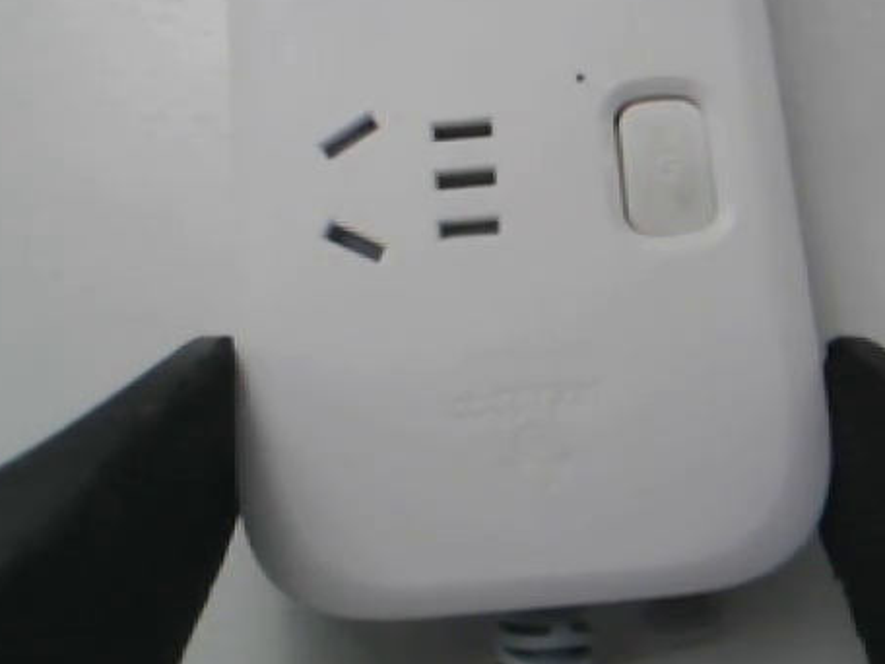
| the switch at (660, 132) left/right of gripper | right |
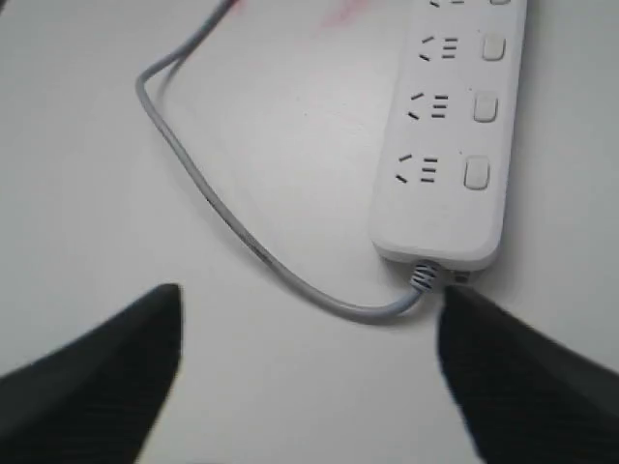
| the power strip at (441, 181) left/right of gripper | right |
